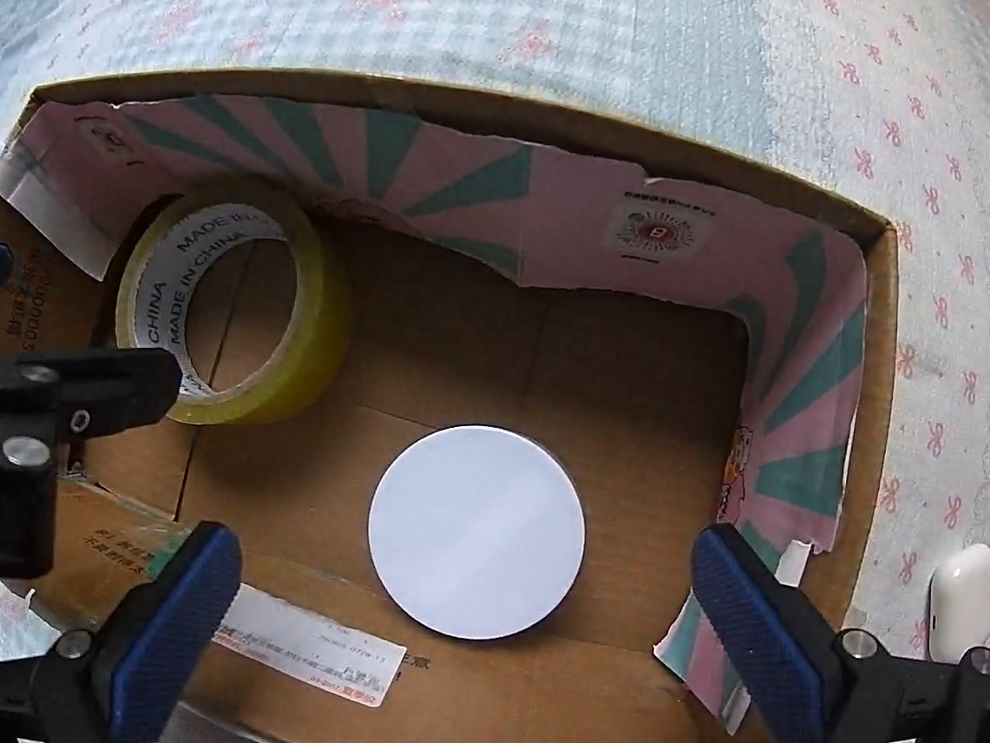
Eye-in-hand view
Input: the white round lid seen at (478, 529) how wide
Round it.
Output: Approx. 7cm.
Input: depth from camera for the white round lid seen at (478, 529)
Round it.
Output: Approx. 16cm.
